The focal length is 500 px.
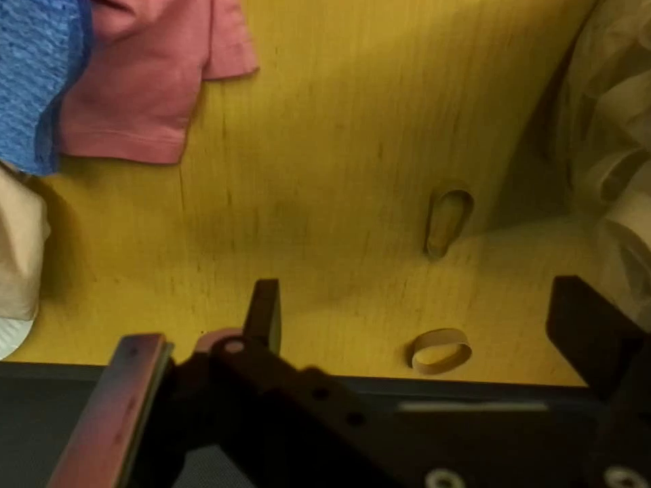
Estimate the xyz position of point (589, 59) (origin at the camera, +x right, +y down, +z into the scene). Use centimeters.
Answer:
(11.0, -7.7, 20.8)

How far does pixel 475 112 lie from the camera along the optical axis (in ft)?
0.942

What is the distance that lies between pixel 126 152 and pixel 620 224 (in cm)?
25.7

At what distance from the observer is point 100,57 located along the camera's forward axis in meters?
0.254

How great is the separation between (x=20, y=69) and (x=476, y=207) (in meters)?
0.256

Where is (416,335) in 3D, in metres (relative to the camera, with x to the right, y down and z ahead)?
(0.070, 0.070, 0.381)

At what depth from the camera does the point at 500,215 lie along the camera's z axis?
12.63 inches

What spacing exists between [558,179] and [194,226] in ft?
0.773

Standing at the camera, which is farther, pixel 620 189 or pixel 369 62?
pixel 369 62

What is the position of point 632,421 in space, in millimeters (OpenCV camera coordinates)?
(50, 29, 82)

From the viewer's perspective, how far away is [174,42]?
261 millimetres

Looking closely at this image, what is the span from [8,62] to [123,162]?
0.106 m

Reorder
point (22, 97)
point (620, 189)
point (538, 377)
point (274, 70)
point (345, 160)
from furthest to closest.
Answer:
point (538, 377)
point (345, 160)
point (274, 70)
point (22, 97)
point (620, 189)

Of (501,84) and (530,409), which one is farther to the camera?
(501,84)

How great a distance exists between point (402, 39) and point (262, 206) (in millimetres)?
133

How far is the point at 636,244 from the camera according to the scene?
6.28 inches

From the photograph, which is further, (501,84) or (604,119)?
(501,84)

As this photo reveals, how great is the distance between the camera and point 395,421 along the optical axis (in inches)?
3.17

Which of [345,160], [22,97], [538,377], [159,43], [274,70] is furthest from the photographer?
[538,377]

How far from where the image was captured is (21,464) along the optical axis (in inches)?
15.67

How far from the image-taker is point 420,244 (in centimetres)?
33.6

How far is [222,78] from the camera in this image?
286 mm

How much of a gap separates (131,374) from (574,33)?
0.886 feet
